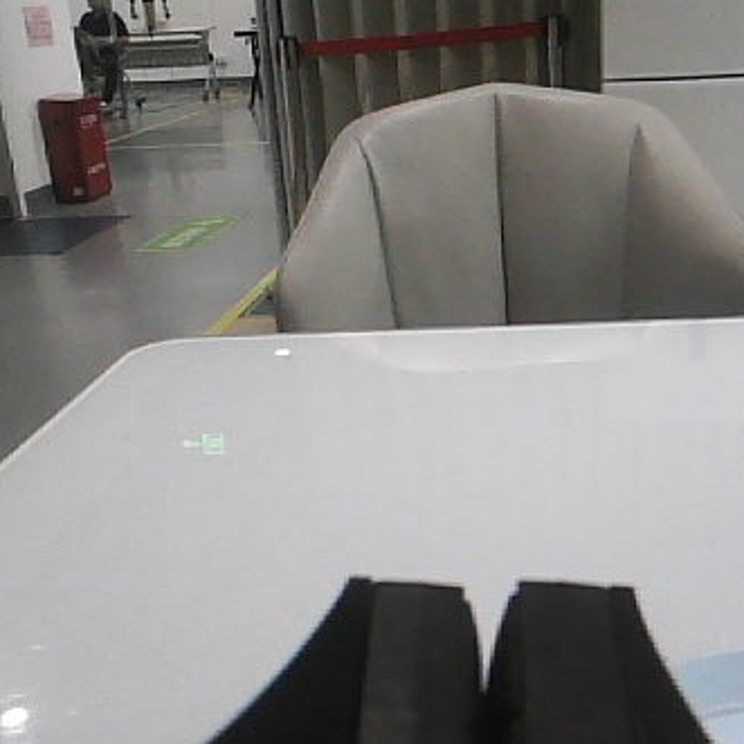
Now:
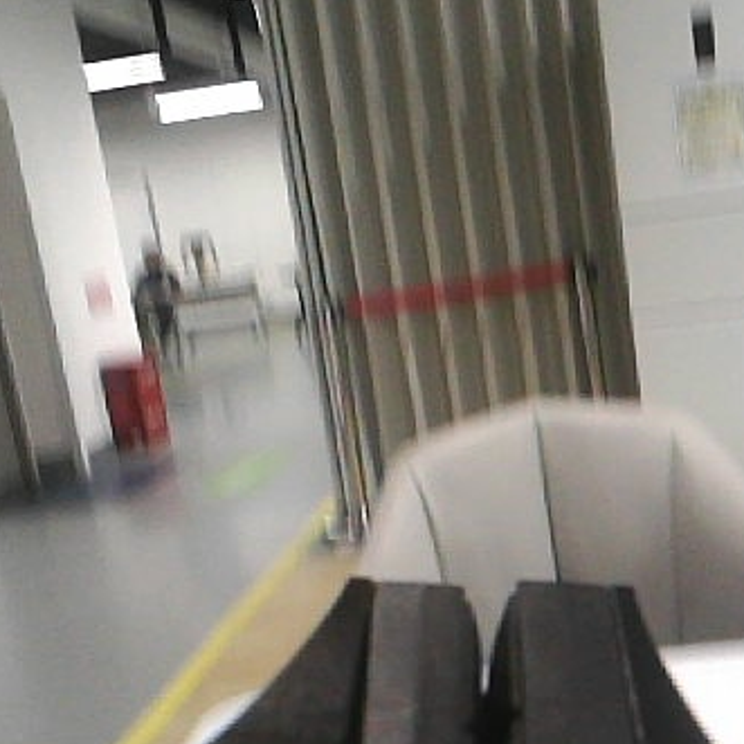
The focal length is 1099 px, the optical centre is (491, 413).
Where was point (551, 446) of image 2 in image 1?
[508, 120]
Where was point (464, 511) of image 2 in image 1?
[412, 189]
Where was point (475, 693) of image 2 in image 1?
on the gripper
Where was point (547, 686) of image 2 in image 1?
on the gripper
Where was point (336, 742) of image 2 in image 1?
on the gripper
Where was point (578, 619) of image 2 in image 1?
on the gripper
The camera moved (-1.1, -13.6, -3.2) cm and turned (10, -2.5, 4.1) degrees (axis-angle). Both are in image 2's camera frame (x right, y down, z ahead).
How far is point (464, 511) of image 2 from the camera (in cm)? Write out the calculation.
Same point in image 1: (412, 189)
Lens distortion: small
Without the rotation = (412, 189) rotated by (-10, 2.5, -4.1) degrees = (453, 388)
Disparity in y = 388 - 511 = -123 px
Pixels from centre = 388 - 413 = -25 px
Depth = (focal length · move down - pixels from centre · move ahead) / disparity = (1099 · (-13.6) - (-25) · (-3.2)) / (-123) = (-14946.4 - 80) / (-123) = -15026.4 / (-123) = 122.2 cm
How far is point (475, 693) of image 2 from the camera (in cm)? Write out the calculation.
Same point in image 1: it moves with the camera, so can't triangulate
Depth ≈ 9.6 cm
